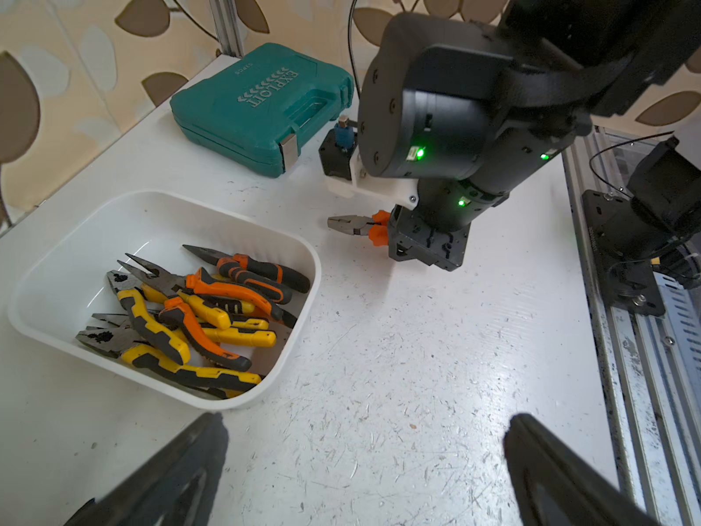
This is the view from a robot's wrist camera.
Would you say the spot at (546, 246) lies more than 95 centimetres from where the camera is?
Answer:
no
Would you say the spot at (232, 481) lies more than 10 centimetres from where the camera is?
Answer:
yes
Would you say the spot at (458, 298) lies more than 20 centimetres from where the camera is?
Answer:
yes
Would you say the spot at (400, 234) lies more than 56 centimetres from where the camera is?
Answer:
no
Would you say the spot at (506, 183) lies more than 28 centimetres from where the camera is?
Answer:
no
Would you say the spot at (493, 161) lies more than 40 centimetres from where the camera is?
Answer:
no
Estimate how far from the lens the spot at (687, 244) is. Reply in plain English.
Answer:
Maybe 38.5 centimetres.
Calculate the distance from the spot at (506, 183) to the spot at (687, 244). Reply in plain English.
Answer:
The distance is about 42.0 centimetres.
